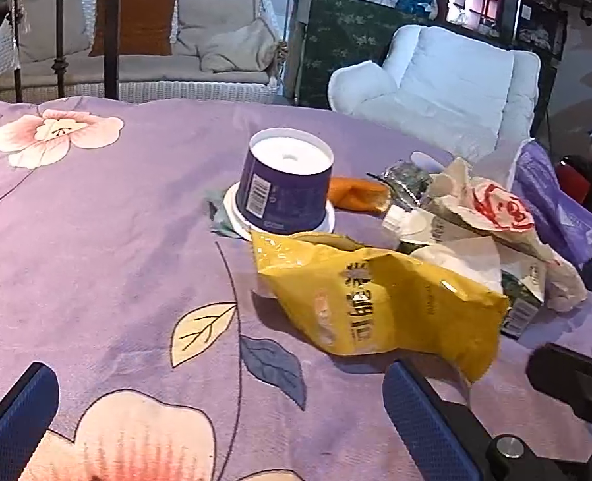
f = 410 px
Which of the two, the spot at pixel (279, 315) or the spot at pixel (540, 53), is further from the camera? spot at pixel (540, 53)
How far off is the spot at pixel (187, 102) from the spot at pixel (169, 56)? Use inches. 47.5
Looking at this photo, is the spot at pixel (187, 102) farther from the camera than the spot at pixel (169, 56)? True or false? False
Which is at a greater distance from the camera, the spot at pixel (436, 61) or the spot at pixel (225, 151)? spot at pixel (436, 61)
